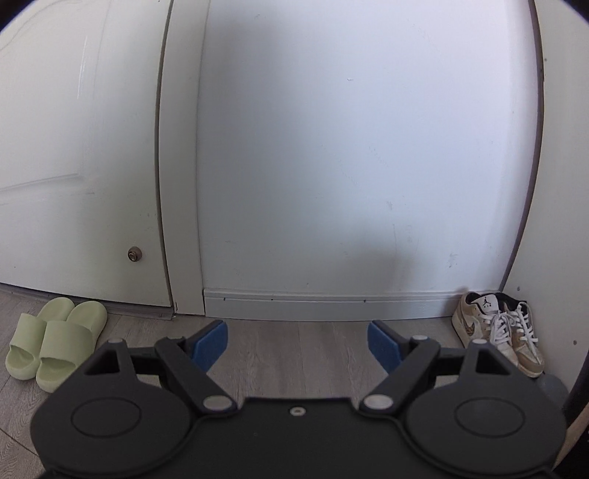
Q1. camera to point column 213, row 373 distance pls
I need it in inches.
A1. 16.0 in

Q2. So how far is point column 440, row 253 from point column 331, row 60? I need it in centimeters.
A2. 42.6 cm

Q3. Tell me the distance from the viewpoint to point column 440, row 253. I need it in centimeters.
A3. 52.3 cm

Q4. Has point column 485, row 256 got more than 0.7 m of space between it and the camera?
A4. no

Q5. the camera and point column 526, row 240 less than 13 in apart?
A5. no

